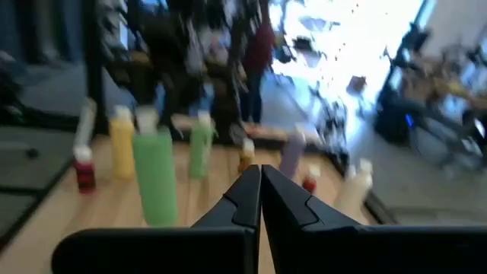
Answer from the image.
The move from the yellow paint bottle at column 122, row 129 to the white cap at column 146, row 113 in camera left/right, up/down and forward/back is 12.9 cm right, 1.7 cm up and 20.5 cm back.
Pushing the yellow paint bottle at column 122, row 129 to the green bottle at column 153, row 141 moves it, in depth from the camera, closer
